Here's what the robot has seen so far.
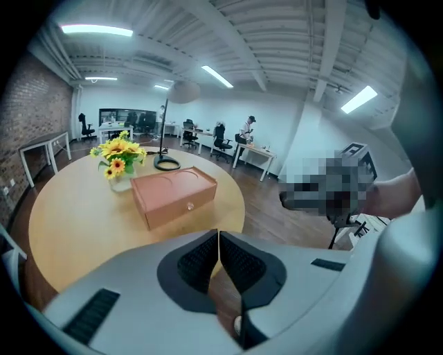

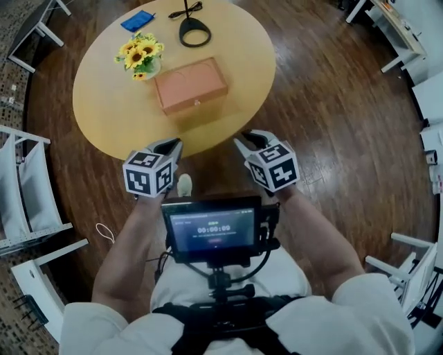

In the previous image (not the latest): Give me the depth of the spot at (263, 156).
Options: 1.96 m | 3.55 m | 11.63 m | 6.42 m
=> 3.55 m
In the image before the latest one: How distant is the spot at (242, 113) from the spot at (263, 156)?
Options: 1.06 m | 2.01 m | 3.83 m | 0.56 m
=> 2.01 m
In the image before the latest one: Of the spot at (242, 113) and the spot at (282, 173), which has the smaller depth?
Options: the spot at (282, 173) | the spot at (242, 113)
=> the spot at (282, 173)
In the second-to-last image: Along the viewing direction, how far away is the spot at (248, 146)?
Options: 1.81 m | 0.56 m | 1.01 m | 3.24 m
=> 3.24 m
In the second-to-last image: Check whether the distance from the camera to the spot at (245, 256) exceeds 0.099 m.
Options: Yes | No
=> No
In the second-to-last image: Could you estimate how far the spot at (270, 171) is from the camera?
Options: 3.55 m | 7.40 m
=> 3.55 m
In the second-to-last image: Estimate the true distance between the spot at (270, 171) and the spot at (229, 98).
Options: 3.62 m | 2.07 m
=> 3.62 m
